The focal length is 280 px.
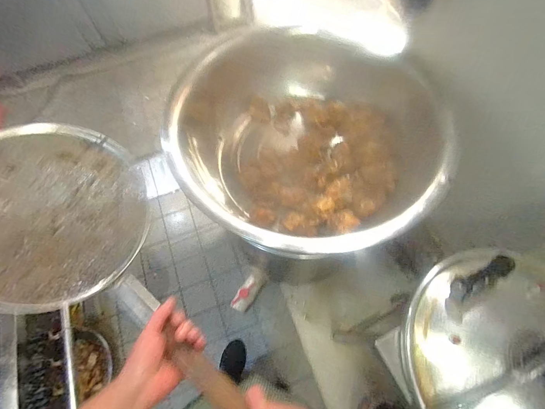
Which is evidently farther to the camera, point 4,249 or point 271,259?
point 271,259

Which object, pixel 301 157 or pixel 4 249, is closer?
pixel 4 249

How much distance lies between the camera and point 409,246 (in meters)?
1.151

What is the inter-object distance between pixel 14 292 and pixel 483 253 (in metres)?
0.800

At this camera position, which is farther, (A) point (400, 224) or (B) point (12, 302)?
(A) point (400, 224)

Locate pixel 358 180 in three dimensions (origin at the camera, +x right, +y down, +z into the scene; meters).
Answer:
(0.258, -0.074, 0.838)

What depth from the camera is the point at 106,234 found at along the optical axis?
1.675 ft

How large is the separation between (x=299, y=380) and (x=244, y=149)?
101.7cm

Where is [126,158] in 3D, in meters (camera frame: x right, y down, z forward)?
(-0.276, -0.087, 0.533)

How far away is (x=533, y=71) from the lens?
74.9 cm

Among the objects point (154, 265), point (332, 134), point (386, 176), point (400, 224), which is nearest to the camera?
point (400, 224)

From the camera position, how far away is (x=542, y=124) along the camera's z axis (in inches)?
29.91

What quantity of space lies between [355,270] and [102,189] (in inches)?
42.28

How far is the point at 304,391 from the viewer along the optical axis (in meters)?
1.204

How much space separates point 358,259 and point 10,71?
252.4cm

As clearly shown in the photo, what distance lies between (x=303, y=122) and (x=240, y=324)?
94.5 cm

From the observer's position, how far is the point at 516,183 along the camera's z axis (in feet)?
2.672

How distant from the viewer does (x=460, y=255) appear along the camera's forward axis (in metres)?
0.567

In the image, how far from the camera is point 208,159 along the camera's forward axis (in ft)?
2.980

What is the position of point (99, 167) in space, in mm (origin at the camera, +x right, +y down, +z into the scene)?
(-325, -69, 529)

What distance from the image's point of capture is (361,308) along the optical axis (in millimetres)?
1245

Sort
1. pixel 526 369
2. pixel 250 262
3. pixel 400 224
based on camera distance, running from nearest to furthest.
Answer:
pixel 526 369, pixel 400 224, pixel 250 262

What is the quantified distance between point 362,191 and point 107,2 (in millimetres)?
2138
